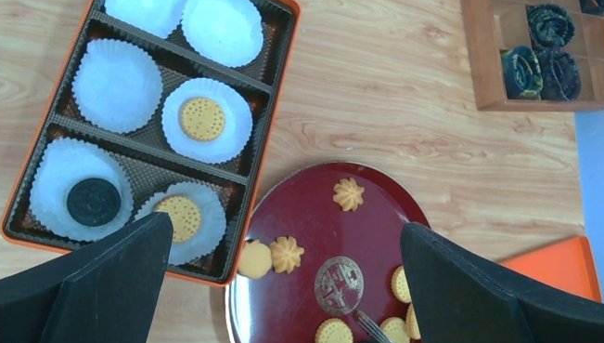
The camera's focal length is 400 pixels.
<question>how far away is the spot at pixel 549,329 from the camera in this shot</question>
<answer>2.6 inches</answer>
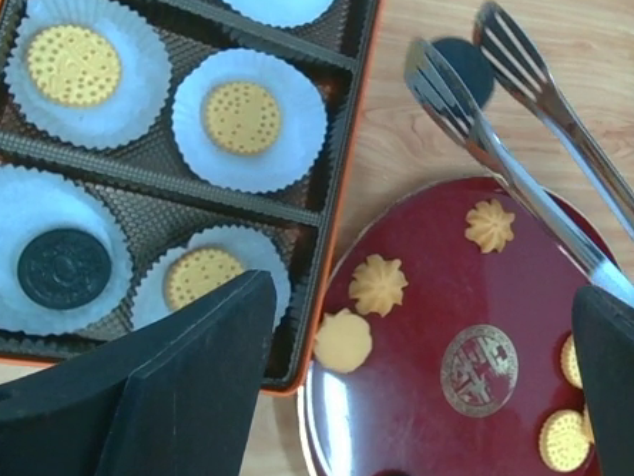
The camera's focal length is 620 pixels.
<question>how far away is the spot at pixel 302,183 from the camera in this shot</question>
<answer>16.3 inches</answer>
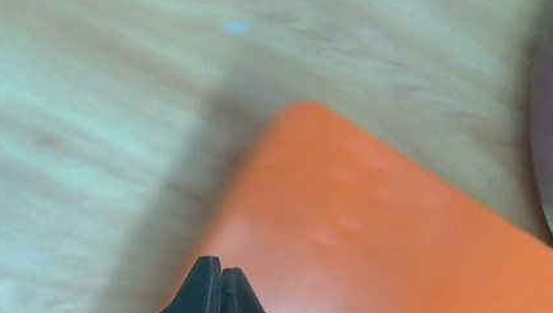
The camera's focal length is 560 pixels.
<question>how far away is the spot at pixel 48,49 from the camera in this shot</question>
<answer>11.6 inches</answer>
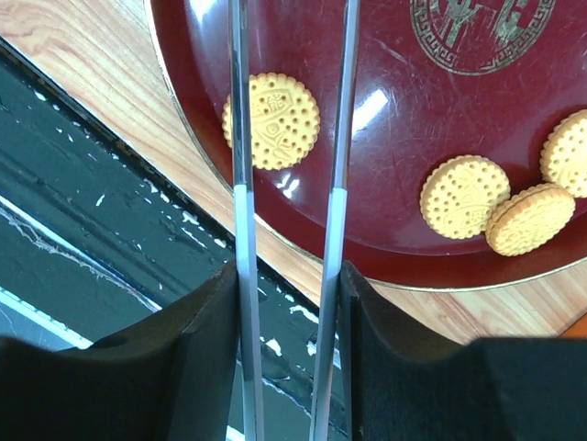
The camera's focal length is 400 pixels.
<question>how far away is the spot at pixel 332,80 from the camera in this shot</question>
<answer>7.7 inches</answer>
